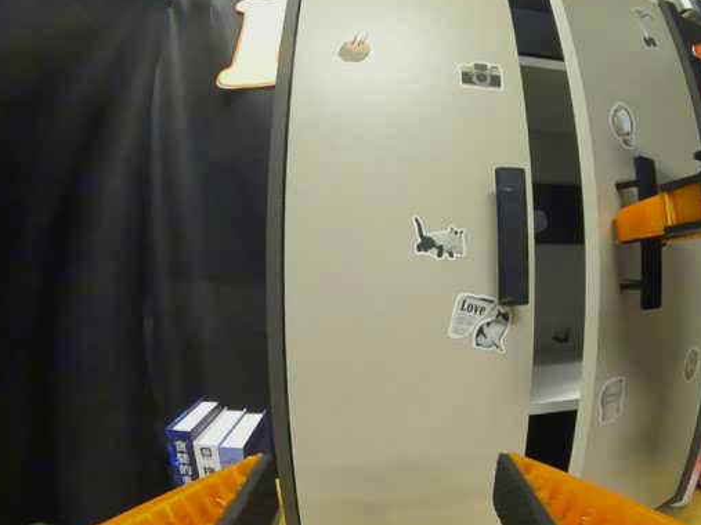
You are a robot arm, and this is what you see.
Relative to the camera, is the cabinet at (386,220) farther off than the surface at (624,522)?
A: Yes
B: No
A
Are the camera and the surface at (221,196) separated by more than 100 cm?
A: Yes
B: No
B
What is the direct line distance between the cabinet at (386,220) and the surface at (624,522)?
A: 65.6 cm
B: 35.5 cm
B
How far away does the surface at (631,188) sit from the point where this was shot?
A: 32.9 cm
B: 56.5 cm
A
